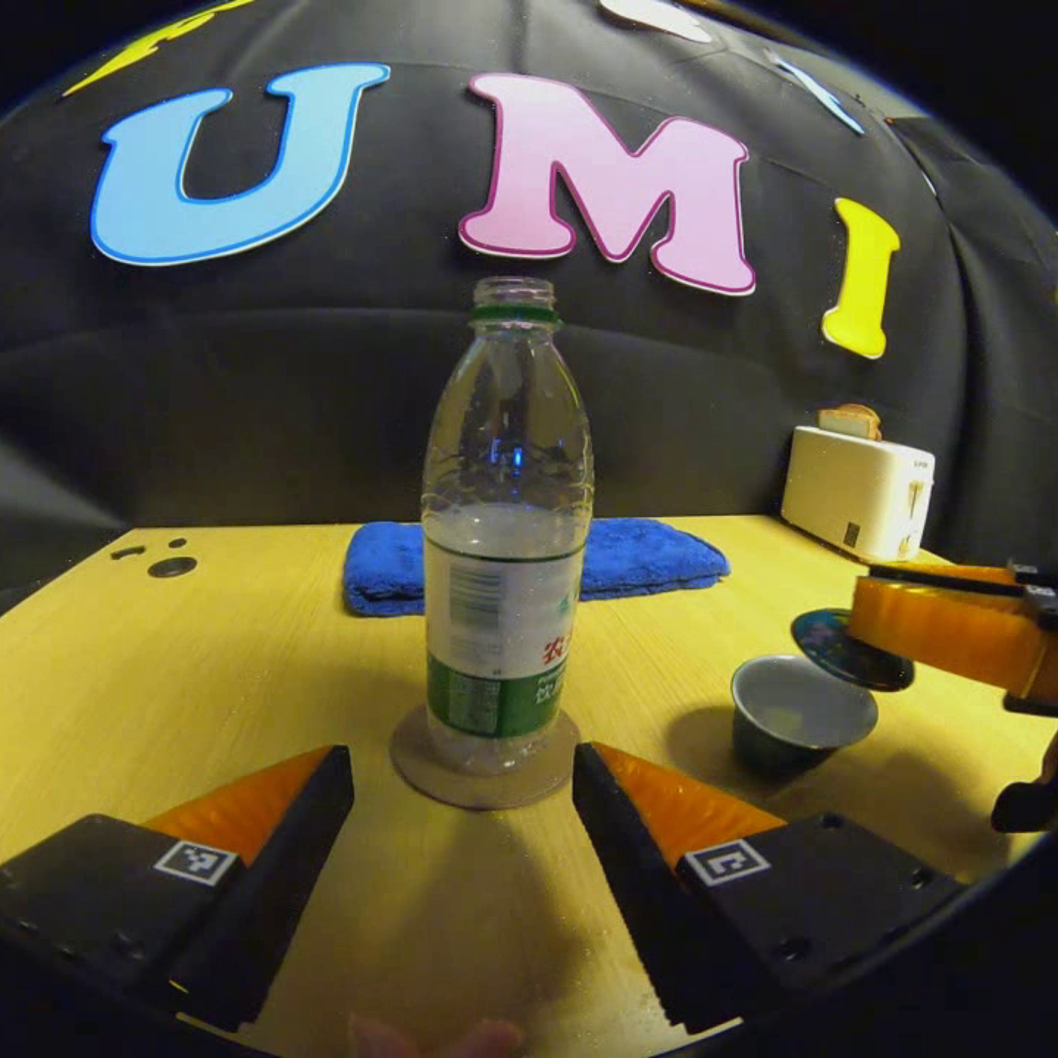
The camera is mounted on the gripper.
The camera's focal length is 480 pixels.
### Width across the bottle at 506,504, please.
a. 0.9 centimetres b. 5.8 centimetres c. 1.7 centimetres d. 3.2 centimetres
b

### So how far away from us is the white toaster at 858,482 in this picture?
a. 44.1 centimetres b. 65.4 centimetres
a

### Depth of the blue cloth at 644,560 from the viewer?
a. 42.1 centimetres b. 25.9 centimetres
a

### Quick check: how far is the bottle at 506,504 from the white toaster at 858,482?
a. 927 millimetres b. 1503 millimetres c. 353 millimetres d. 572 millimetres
d

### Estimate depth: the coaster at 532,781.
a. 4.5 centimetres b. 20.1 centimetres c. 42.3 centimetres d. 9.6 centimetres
b

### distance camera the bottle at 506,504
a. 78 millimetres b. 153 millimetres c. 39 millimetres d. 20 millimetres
b

